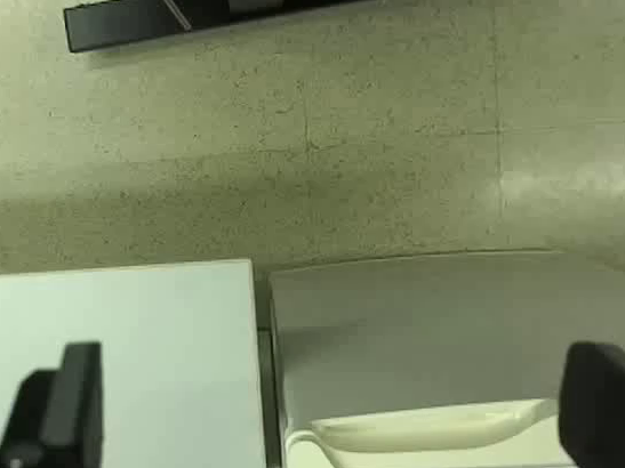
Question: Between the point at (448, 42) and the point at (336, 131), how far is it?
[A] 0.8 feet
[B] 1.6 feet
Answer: [A]

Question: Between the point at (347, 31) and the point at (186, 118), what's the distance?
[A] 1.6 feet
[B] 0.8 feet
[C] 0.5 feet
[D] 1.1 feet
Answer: [D]

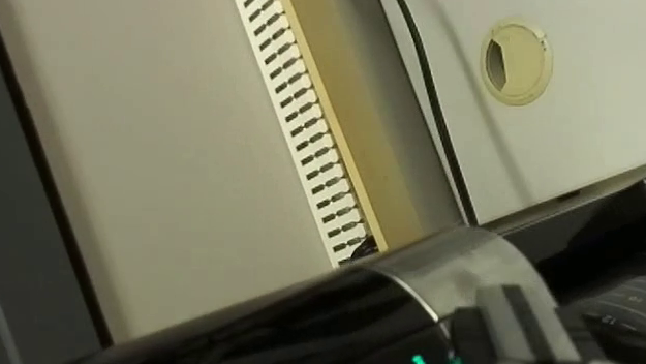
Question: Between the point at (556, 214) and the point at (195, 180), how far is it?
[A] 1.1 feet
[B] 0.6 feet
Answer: [A]

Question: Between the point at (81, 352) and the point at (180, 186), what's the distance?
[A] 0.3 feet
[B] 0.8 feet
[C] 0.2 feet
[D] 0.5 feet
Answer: [D]

